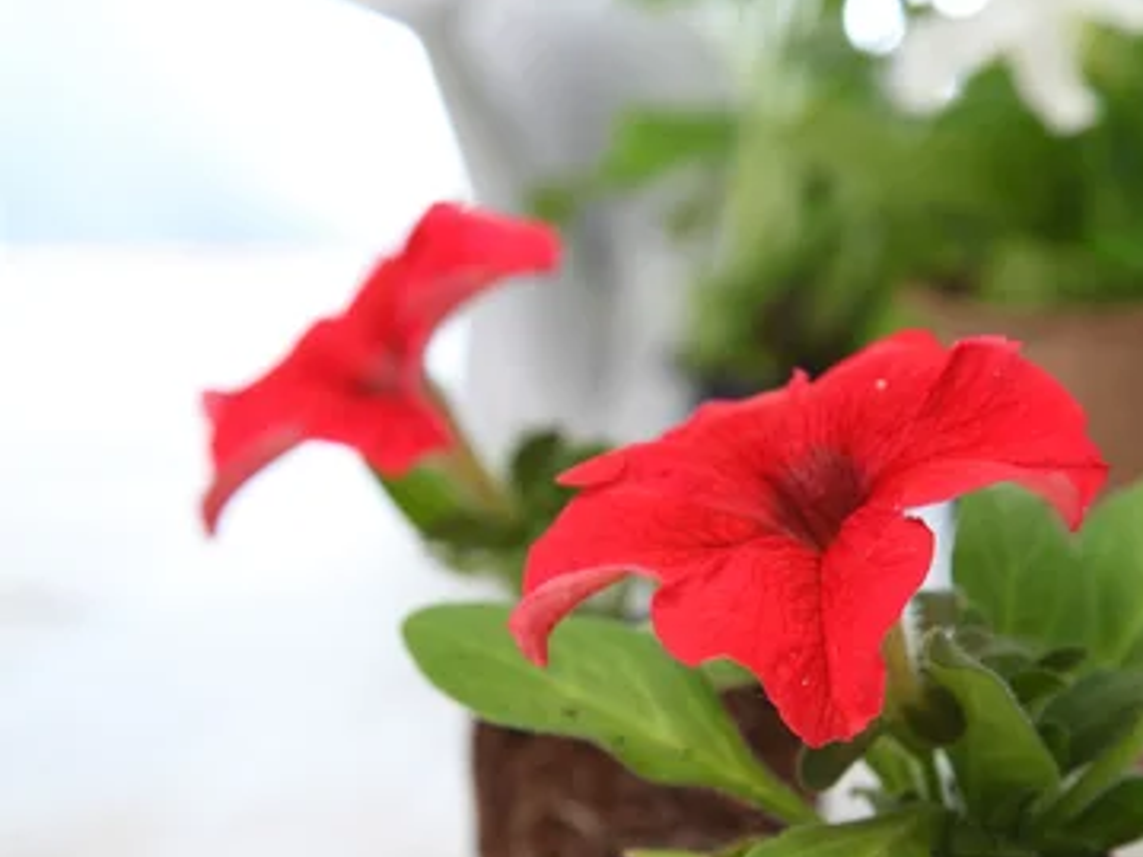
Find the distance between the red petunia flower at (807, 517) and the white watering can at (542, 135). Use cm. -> Just about 37 centimeters.
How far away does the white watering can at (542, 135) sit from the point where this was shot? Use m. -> Somewhere near 0.77 meters.
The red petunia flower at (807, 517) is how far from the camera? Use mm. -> Approximately 412 millimeters.
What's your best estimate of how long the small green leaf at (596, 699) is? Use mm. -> 60 millimeters end to end.
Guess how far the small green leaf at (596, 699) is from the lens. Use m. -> The depth is 0.46 meters.
